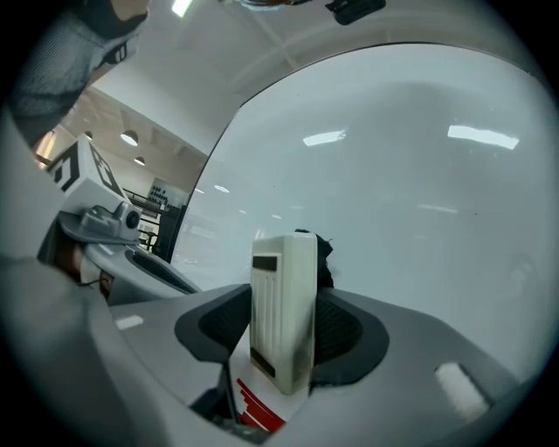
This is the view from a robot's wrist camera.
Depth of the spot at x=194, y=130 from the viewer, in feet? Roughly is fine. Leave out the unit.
6
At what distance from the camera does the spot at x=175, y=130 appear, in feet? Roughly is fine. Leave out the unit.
5
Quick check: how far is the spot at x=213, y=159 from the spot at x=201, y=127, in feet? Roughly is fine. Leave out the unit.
8
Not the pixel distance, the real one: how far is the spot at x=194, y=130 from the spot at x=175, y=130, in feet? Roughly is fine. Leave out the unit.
1
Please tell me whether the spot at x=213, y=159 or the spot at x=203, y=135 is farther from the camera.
spot at x=203, y=135
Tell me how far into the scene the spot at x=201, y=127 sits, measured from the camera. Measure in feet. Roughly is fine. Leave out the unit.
6
